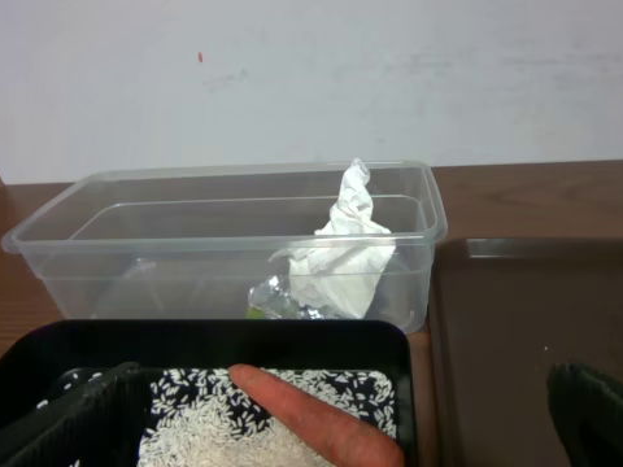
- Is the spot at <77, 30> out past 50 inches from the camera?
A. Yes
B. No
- B.
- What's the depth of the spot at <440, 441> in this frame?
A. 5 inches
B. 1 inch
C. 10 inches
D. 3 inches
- C.
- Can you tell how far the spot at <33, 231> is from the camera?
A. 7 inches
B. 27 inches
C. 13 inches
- C.
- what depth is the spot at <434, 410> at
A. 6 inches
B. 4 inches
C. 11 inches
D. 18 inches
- C.
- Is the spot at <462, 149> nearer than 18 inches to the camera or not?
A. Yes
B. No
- B.
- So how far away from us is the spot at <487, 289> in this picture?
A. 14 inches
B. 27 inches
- A.
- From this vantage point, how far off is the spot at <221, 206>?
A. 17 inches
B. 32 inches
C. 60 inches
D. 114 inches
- A.
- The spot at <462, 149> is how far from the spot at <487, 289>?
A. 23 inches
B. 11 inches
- B.
